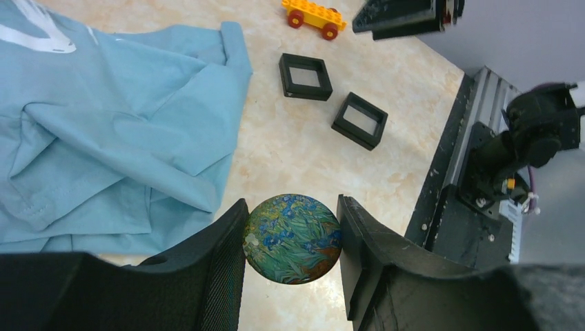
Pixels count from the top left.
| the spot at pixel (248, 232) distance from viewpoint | 5 in |
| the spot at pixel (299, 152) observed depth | 15 in |
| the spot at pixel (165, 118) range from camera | 13 in |
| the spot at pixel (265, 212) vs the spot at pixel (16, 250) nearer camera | The spot at pixel (265, 212) |
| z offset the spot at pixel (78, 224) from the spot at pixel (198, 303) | 7 in |
